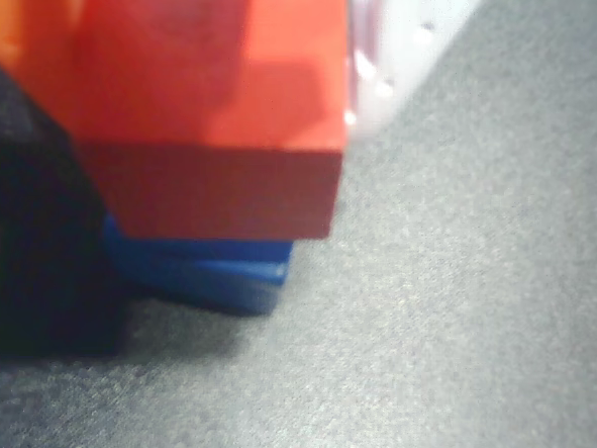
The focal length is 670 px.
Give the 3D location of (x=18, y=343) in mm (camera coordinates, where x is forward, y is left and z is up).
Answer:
(91, 39, -17)

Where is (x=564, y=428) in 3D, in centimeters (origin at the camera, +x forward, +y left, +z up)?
(9.3, -3.9, -3.0)

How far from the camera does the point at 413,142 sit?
4.21 inches

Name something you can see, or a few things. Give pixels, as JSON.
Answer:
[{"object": "blue cube", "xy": [206, 273]}, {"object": "red cube", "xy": [211, 136]}]

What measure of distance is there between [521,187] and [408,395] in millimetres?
39

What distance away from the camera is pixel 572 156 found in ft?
0.356

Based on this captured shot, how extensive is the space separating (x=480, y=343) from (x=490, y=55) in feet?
0.168

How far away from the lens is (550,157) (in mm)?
108

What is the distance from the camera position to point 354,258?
0.326 ft

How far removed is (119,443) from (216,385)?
15 millimetres

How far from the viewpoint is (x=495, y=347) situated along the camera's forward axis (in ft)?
0.316

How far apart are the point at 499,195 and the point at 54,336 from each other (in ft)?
0.233

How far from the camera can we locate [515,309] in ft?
0.324

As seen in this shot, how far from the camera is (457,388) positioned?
9.4cm

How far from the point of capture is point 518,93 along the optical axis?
0.112 meters
